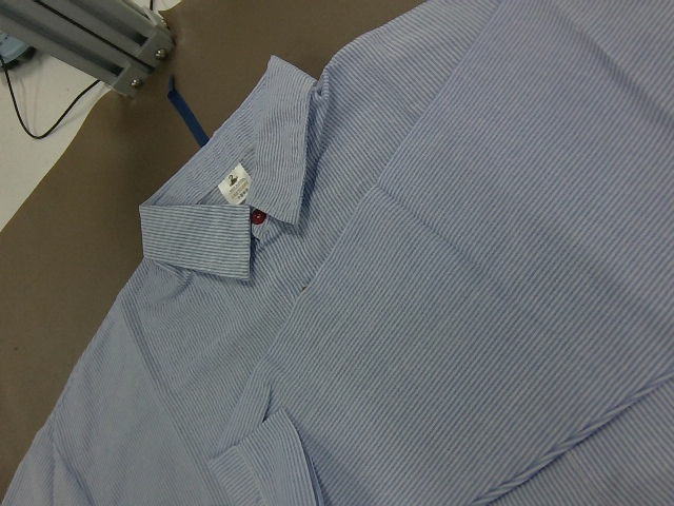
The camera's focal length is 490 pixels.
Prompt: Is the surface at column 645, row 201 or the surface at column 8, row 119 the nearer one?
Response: The surface at column 645, row 201.

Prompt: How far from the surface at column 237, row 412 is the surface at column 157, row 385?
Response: 7.9cm.

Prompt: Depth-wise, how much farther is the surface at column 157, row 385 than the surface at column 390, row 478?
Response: 9.3cm.

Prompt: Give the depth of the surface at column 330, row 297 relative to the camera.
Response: 31.6cm.

